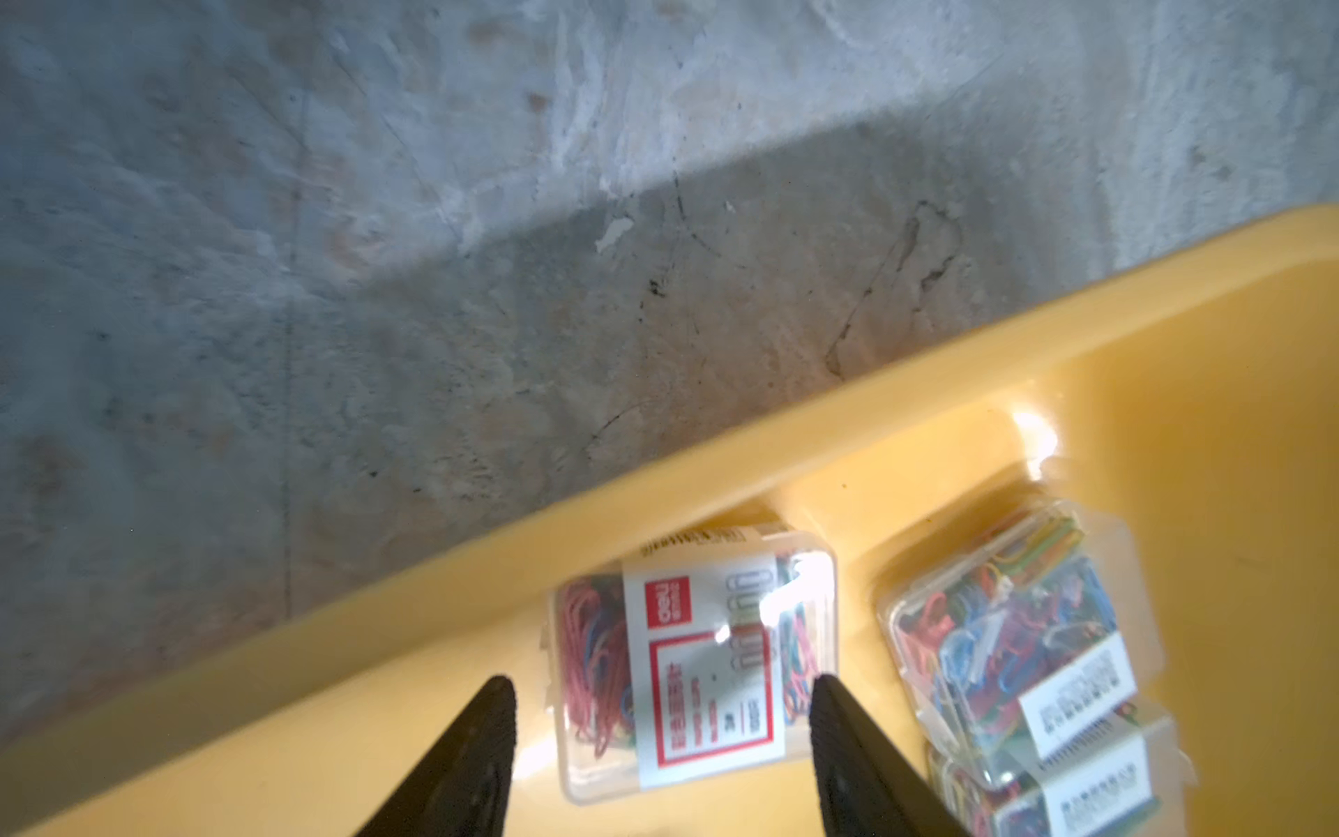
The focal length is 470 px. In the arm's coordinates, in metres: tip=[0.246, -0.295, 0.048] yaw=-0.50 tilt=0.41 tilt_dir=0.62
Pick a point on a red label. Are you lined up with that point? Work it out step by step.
Red label: at (667, 594)
Where the gripper would land: (652, 660)
Gap right in the picture: about 0.003 m
Gap up in the picture: about 0.013 m
Picture right, in the arm's axes = (cos(yaw), sin(yaw)) = (cos(-0.50), sin(-0.50)) = (0.878, -0.479)
Picture up, in the arm's axes = (-sin(yaw), cos(yaw)) = (0.479, 0.878)
Move = gap right * picture right + gap up * picture up = 0.003 * (0.878, -0.479) + 0.013 * (0.479, 0.878) = (0.009, 0.010) m
Goal = tip + move = (0.246, -0.295) + (0.009, 0.010) = (0.255, -0.285) m
Length of the move = sqrt(0.009^2 + 0.010^2) = 0.013 m
Lined up (within 0.02 m)? 0.013 < 0.02, so yes
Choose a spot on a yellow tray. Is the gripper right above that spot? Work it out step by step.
Yellow tray: at (1169, 376)
Where the gripper would land: (652, 660)
Gap right in the picture: about 0.133 m
Gap up in the picture: about 0.059 m
Picture right, in the arm's axes = (cos(yaw), sin(yaw)) = (cos(-0.50), sin(-0.50)) = (0.878, -0.479)
Picture up, in the arm's axes = (-sin(yaw), cos(yaw)) = (0.479, 0.878)
Move = gap right * picture right + gap up * picture up = 0.133 * (0.878, -0.479) + 0.059 * (0.479, 0.878) = (0.145, -0.012) m
Goal = tip + move = (0.246, -0.295) + (0.145, -0.012) = (0.391, -0.307) m
Length of the move = sqrt(0.145^2 + (-0.012)^2) = 0.145 m
Lined up (within 0.02 m)? 0.145 >= 0.02, so no
